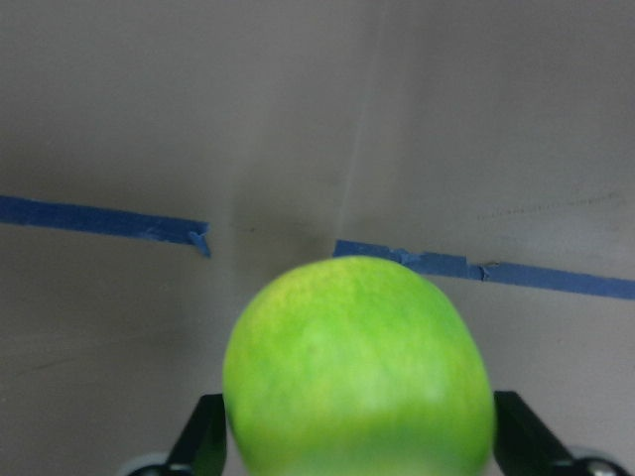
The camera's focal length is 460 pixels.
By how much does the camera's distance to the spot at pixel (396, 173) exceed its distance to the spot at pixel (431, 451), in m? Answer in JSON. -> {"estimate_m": 0.049}
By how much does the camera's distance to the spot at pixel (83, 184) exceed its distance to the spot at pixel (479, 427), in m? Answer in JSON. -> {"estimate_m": 0.024}
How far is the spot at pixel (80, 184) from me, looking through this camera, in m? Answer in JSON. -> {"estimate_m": 0.163}
